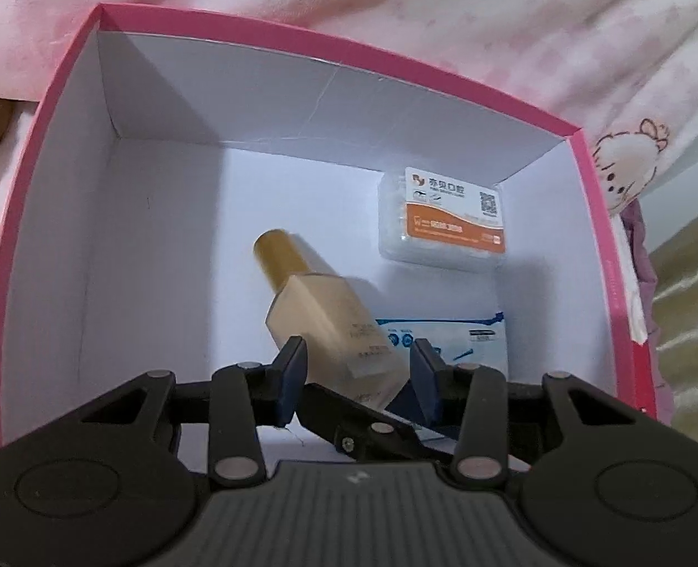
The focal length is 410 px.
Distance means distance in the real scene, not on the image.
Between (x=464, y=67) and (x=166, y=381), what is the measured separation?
22.3cm

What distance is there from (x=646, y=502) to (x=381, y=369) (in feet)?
0.381

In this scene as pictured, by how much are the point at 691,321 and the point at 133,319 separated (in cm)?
78.2

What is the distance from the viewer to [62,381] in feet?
0.496

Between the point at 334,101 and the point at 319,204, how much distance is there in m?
0.073

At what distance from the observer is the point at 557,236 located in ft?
0.799

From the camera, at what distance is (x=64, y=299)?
15.6 cm

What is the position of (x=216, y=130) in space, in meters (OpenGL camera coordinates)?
(-0.078, 0.088, -0.221)

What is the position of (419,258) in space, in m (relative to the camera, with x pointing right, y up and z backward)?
(0.045, 0.016, -0.263)

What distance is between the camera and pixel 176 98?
18.8 cm

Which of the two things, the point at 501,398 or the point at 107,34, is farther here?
the point at 107,34

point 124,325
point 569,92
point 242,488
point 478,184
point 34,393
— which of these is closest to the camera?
point 242,488

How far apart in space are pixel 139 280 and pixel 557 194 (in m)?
0.259

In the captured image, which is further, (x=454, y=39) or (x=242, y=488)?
(x=454, y=39)

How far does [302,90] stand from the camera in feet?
0.627

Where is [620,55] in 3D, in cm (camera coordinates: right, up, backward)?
(17.7, 14.4, -19.6)

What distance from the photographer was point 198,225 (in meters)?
0.225

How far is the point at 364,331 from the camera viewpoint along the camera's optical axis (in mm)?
166

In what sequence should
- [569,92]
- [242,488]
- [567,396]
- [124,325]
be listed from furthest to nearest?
[569,92]
[124,325]
[567,396]
[242,488]

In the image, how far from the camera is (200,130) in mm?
219

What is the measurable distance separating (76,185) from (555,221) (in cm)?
27.6

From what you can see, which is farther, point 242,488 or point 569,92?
point 569,92

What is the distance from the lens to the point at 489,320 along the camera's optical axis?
0.936ft
